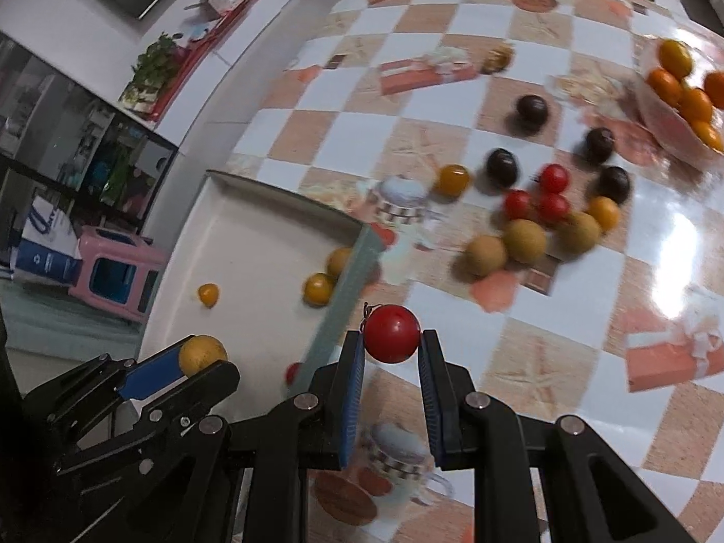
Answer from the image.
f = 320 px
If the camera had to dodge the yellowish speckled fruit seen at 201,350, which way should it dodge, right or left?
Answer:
right
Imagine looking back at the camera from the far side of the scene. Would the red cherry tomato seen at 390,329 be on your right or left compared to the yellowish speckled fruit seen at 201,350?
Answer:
left
